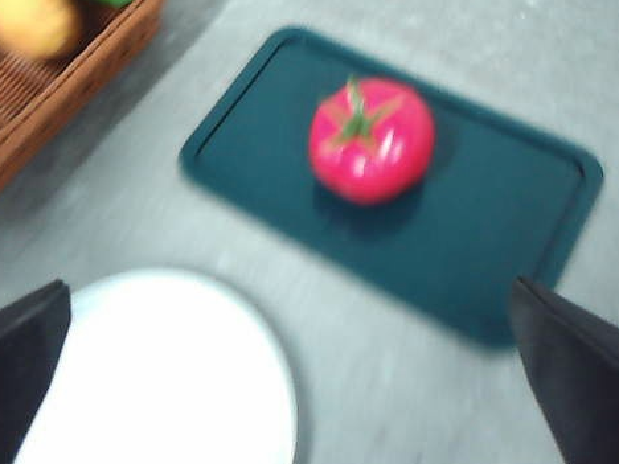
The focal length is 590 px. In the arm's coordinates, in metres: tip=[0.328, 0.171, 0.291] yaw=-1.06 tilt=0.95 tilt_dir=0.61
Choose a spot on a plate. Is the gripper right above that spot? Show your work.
Plate: pixel (173, 380)
Where the gripper would land: (348, 452)
Gap right in the image ≈ -0.104 m
Gap up in the image ≈ 0.040 m
Image right, in the arm's axes = (cos(yaw), sin(yaw)) = (cos(-1.06), sin(-1.06)) = (0.489, -0.872)
Image up, in the arm's axes = (-sin(yaw), cos(yaw)) = (0.872, 0.489)
Move = gap right · image right + gap up · image up = -0.104 · (0.489, -0.872) + 0.040 · (0.872, 0.489) = (-0.016, 0.110) m
Target = tip + move = (0.328, 0.171) + (-0.016, 0.110) = (0.312, 0.281) m
Length of the move = √((-0.016)² + 0.110²) = 0.111 m
Lined up (within 0.02 m)? 0.111 ≥ 0.02, so no
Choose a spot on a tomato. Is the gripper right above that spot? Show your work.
Tomato: pixel (371, 142)
Where the gripper would land: (348, 452)
Gap right in the image ≈ 0.025 m
Gap up in the image ≈ 0.159 m
Image right, in the arm's axes = (cos(yaw), sin(yaw)) = (cos(-1.06), sin(-1.06)) = (0.489, -0.872)
Image up, in the arm's axes = (-sin(yaw), cos(yaw)) = (0.872, 0.489)
Move = gap right · image right + gap up · image up = 0.025 · (0.489, -0.872) + 0.159 · (0.872, 0.489) = (0.151, 0.056) m
Target = tip + move = (0.328, 0.171) + (0.151, 0.056) = (0.479, 0.227) m
Length of the move = √(0.151² + 0.056²) = 0.161 m
Lined up (within 0.02 m)? 0.161 ≥ 0.02, so no
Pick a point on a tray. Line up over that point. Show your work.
Tray: pixel (490, 222)
Where the gripper would land: (348, 452)
Gap right in the image ≈ 0.100 m
Gap up in the image ≈ 0.134 m
Image right, in the arm's axes = (cos(yaw), sin(yaw)) = (cos(-1.06), sin(-1.06)) = (0.489, -0.872)
Image up, in the arm's axes = (-sin(yaw), cos(yaw)) = (0.872, 0.489)
Move = gap right · image right + gap up · image up = 0.100 · (0.489, -0.872) + 0.134 · (0.872, 0.489) = (0.166, -0.022) m
Target = tip + move = (0.328, 0.171) + (0.166, -0.022) = (0.494, 0.149) m
Length of the move = √(0.166² + (-0.022)²) = 0.167 m
Lined up to begin with (within 0.02 m)? 0.167 ≥ 0.02, so no
